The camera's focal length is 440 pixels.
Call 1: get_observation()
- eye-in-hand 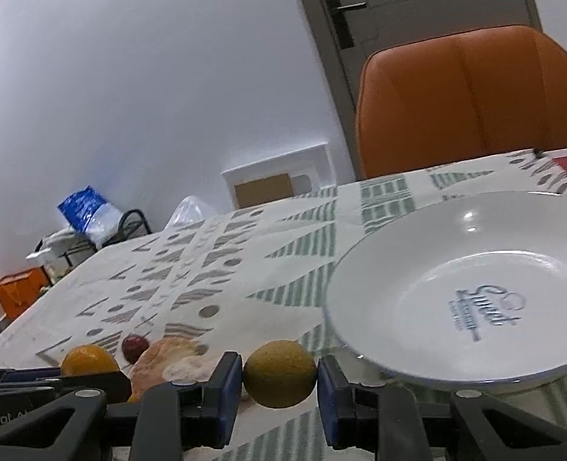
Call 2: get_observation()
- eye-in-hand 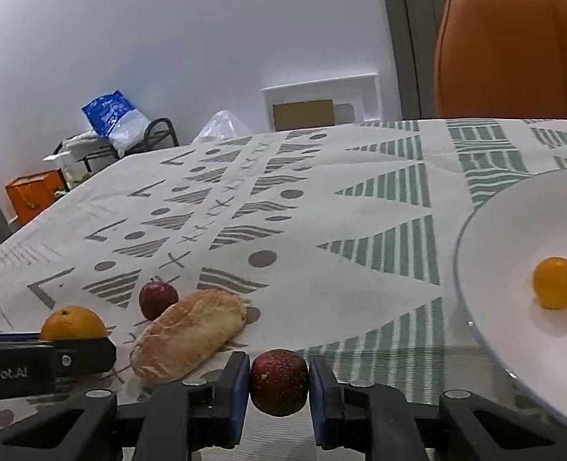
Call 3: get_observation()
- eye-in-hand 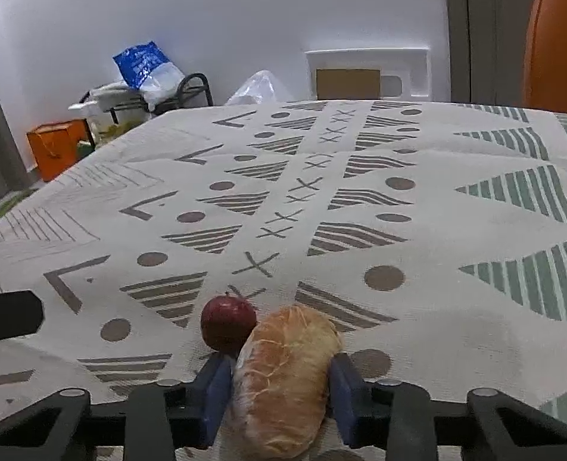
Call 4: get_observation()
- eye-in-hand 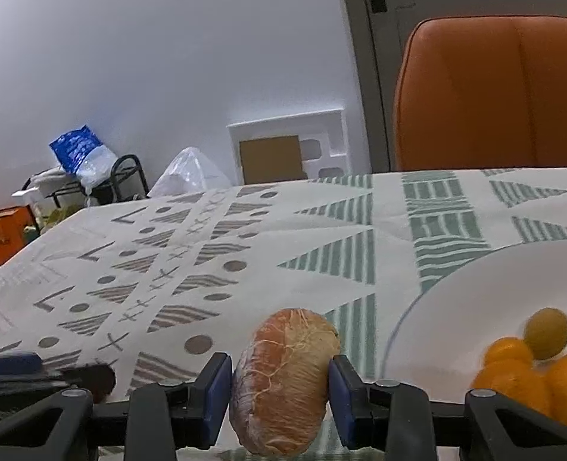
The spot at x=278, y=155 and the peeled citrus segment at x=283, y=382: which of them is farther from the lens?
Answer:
the spot at x=278, y=155
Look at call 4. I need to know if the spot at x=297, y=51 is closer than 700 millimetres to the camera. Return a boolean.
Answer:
false
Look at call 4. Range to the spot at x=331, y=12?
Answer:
1470 millimetres
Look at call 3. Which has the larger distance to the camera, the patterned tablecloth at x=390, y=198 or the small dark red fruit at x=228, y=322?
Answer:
the patterned tablecloth
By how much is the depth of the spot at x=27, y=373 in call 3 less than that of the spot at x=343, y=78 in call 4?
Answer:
1386 millimetres
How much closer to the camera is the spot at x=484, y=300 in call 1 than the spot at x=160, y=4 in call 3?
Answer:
1447 millimetres
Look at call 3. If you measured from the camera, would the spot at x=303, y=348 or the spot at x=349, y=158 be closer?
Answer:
the spot at x=303, y=348
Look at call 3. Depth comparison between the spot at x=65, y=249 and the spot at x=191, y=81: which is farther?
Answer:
the spot at x=191, y=81
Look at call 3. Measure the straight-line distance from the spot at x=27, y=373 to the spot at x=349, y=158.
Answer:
252 millimetres
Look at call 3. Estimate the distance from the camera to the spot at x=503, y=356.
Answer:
157 millimetres
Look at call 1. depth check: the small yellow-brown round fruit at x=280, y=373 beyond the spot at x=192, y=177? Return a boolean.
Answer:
false
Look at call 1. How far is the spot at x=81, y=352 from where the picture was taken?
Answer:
210 millimetres
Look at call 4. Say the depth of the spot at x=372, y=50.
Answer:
1501 millimetres
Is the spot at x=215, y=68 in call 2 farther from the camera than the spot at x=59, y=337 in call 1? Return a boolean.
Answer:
true
